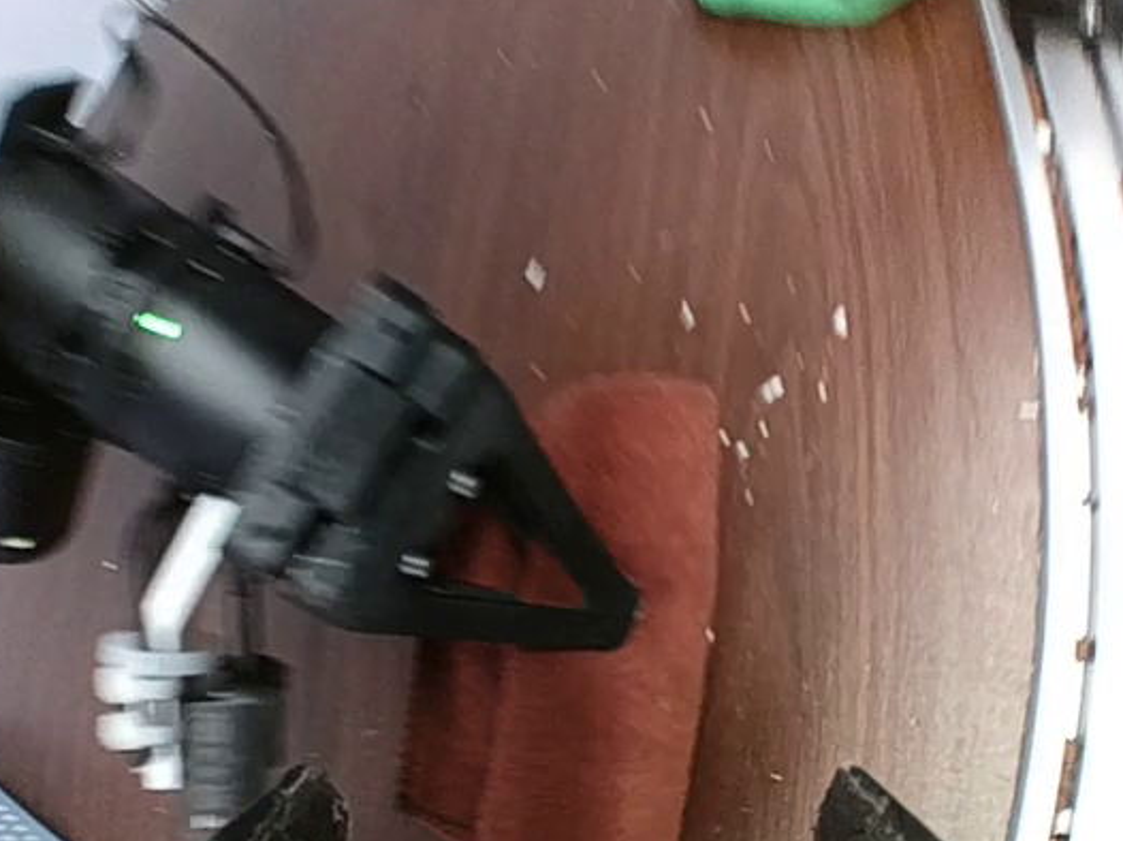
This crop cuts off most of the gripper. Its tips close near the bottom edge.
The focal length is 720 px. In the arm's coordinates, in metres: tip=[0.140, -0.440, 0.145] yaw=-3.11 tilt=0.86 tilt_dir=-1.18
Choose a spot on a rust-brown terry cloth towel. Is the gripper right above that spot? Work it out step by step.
Rust-brown terry cloth towel: at (545, 763)
Spot straight below the gripper: (727, 753)
Error right in the picture ≈ -0.041 m
Error up in the picture ≈ 0.000 m
Picture right, in the arm's axes = (cos(yaw), sin(yaw)) = (cos(-3.11), sin(-3.11)) = (-1.000, -0.032)
Picture up, in the arm's axes = (-sin(yaw), cos(yaw)) = (0.032, -1.000)
Move = error right * picture right + error up * picture up = -0.041 * (-1.000, -0.032) + 0.000 * (0.032, -1.000) = (0.041, 0.001) m
New position = tip + move = (0.140, -0.440) + (0.041, 0.001) = (0.181, -0.439) m
Length of the move = sqrt(0.041^2 + 0.001^2) = 0.041 m
Lined up (within 0.02 m)? 0.041 >= 0.02, so no
